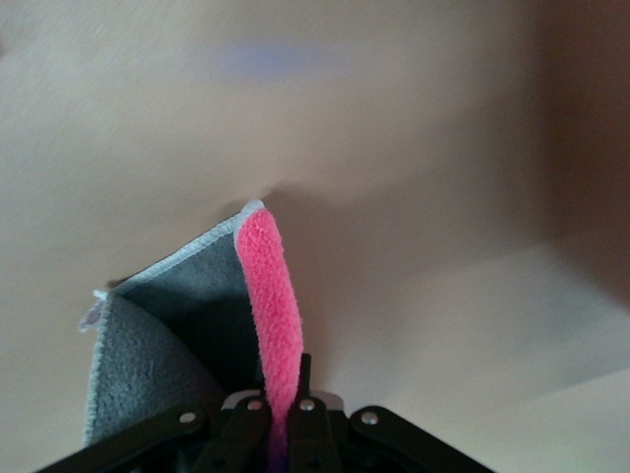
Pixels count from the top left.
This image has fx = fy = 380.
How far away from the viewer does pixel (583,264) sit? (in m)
Pixel (583,264) sits about 0.216 meters away.
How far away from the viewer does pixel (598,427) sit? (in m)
Pixel (598,427) sits about 0.302 meters away.
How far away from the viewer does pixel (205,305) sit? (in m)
Pixel (205,305) sits about 0.195 meters away.
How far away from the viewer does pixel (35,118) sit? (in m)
Pixel (35,118) sits about 0.149 meters away.
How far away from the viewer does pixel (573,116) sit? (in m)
Pixel (573,116) sits about 0.171 meters away.
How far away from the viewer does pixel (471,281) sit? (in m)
Pixel (471,281) sits about 0.213 meters away.
